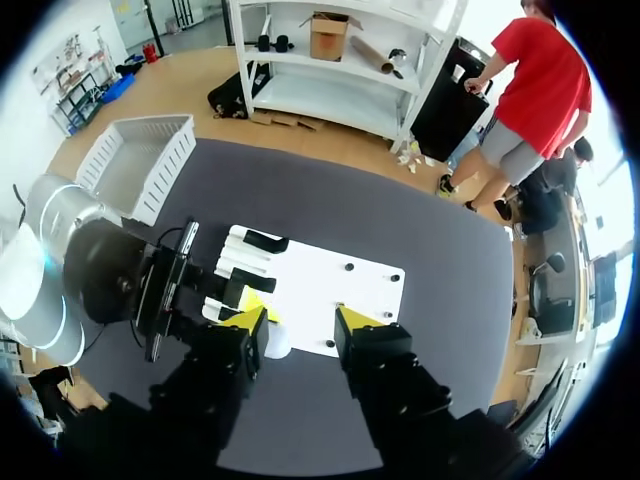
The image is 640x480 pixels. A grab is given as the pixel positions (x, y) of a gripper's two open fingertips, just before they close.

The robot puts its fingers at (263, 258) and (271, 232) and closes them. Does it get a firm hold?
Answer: Yes

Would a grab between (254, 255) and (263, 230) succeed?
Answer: Yes

